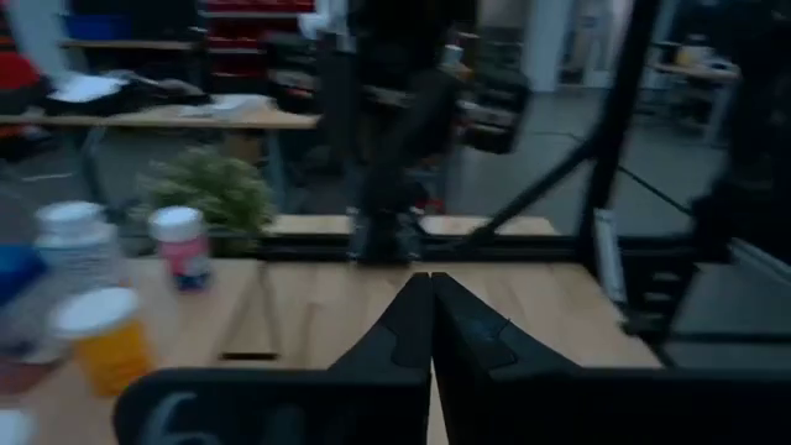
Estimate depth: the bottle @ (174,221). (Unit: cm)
35.4
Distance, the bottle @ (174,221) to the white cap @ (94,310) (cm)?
10.9
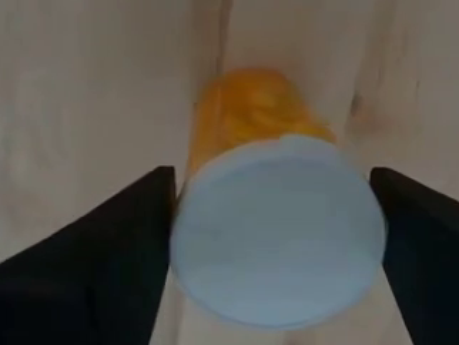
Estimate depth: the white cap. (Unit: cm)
9.0
